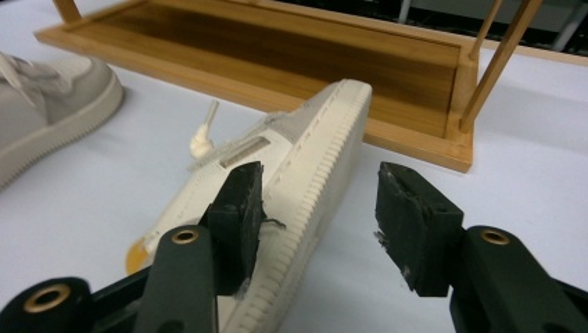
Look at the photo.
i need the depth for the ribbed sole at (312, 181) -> Looking through the camera, the ribbed sole at (312, 181) is about 12.7 cm away.
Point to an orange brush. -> No orange brush in view, so I can't say.
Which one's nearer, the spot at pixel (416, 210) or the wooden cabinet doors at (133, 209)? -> No wooden cabinet doors in view, so I can't say.
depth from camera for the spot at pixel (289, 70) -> Looking through the camera, the spot at pixel (289, 70) is about 30.3 cm away.
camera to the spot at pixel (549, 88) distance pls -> The spot at pixel (549, 88) appears at a camera distance of 30.1 cm.
